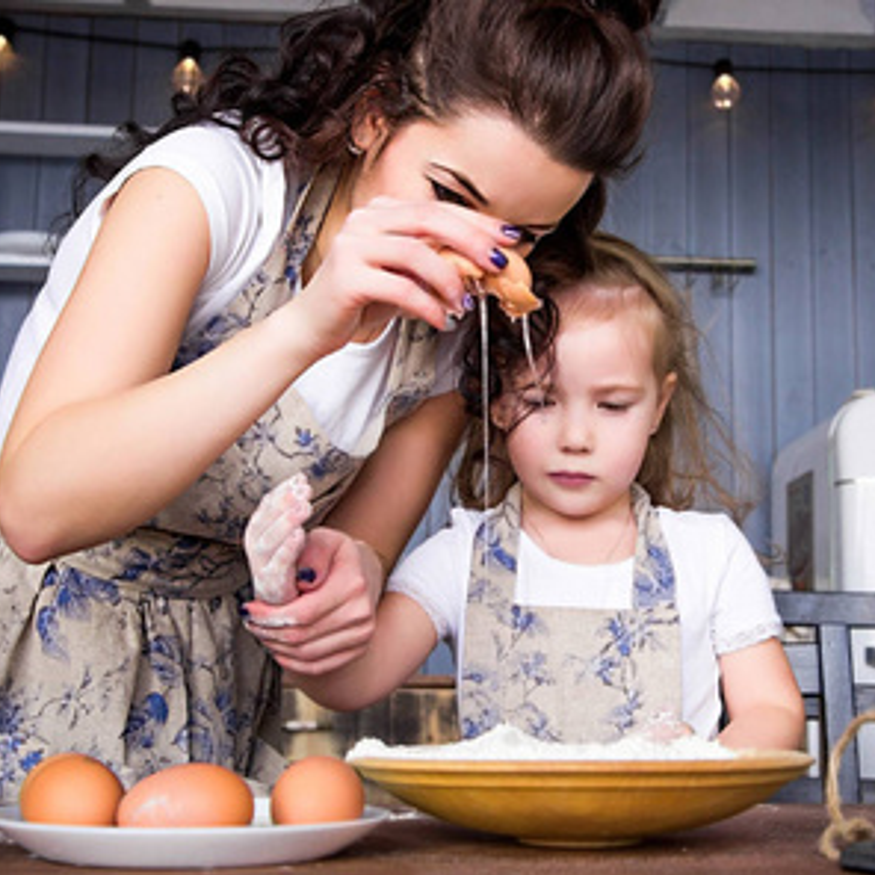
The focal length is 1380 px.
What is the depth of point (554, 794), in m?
0.708
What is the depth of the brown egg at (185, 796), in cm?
72.8
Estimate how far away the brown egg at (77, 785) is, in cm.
73.4
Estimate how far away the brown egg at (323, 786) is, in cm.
76.2
